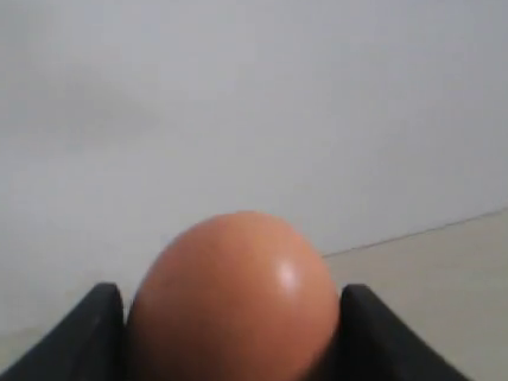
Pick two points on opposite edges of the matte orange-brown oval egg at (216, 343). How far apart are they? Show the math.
Physical size ≈ 3.8 cm
Edge pixels: (127, 335), (333, 354)
Size in pixels = sqrt((333 - 127)^2 + (354 - 335)^2) = 207 px
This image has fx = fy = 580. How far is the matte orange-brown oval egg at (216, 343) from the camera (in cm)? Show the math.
Depth = focal length * physical size / size in pixels = 580 * 3.8 / 207 = 10.6 cm
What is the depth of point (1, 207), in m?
0.49
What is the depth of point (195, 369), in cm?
10.1
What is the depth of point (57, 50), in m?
0.41
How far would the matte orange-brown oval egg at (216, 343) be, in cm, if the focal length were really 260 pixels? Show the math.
Depth = focal length * physical size / size in pixels = 260 * 3.8 / 207 = 4.8 cm
